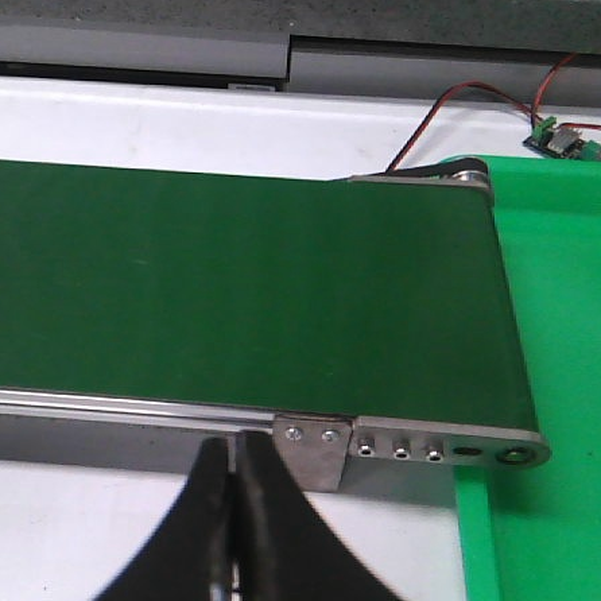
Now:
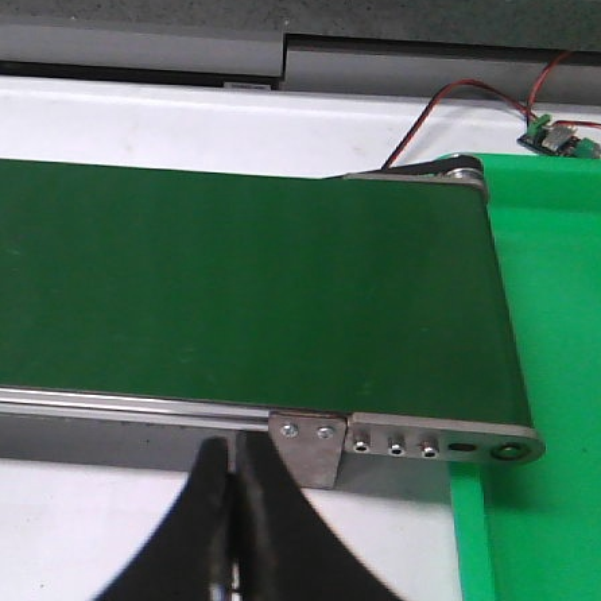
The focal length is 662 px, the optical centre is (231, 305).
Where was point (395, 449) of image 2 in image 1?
[400, 453]
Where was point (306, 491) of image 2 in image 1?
[310, 494]
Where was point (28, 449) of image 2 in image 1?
[32, 451]
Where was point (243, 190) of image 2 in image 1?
[247, 192]
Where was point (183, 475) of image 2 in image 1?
[185, 476]
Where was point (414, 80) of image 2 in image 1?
[419, 82]
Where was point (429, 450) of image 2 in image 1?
[434, 454]
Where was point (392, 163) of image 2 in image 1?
[397, 166]
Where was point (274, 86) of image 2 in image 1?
[278, 88]
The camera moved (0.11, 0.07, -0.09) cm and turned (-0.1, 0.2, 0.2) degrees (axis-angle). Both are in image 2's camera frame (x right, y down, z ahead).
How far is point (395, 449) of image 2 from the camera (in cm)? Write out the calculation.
Same point in image 1: (400, 453)
Lens distortion: small
Corrected for the turn = (400, 453) rotated by (0.1, -0.2, -0.2) degrees = (398, 451)
Disparity in x = 398 - 395 = 3 px, too small to triangulate
Depth ≈ 28.3 cm
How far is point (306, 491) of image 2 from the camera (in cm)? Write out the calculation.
Same point in image 1: (310, 494)
Lens distortion: small
Corrected for the turn = (310, 494) rotated by (0.1, -0.2, -0.2) degrees = (308, 492)
Disparity in x = 308 - 306 = 2 px, too small to triangulate
Depth ≈ 33.1 cm
